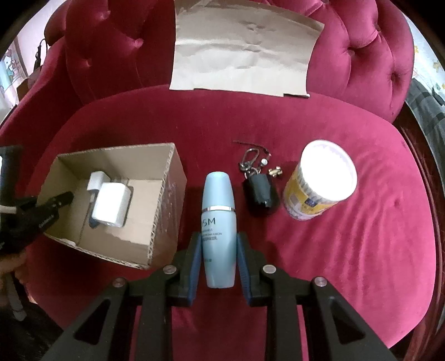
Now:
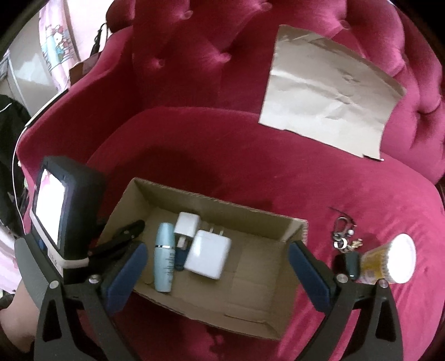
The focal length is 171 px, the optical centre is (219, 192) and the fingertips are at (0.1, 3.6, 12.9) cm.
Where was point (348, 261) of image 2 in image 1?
[257, 187]
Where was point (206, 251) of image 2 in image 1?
[106, 198]
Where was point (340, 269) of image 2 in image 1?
[247, 197]
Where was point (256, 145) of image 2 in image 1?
[164, 107]
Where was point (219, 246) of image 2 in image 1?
[117, 192]
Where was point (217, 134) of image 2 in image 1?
[130, 108]
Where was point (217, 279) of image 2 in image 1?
[120, 226]
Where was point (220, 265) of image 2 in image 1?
[121, 211]
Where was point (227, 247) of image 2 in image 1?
[126, 194]
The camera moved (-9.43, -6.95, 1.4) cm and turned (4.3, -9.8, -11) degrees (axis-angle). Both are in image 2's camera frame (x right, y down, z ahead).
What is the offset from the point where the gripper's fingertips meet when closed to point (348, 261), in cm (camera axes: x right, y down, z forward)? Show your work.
In image 1: (257, 187)
Lens distortion: too large to triangulate
Depth by eye ≈ 15.5 cm
Right of the camera ≈ 16.1 cm
Down from the camera ≈ 8.6 cm
Offset = (right, down, depth) − fingertips = (16.1, 8.6, 15.5) − (0.1, 3.6, 12.9) = (16.0, 5.0, 2.6) cm
Between the fingers? no
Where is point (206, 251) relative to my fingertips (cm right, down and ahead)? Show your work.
In image 1: (106, 198)
Lens distortion: too large to triangulate
Depth by eye ≈ 18.8 cm
Right of the camera ≈ -1.5 cm
Down from the camera ≈ 6.8 cm
Offset = (right, down, depth) − fingertips = (-1.5, 6.8, 18.8) − (0.1, 3.6, 12.9) = (-1.6, 3.2, 5.9) cm
Between the fingers? no
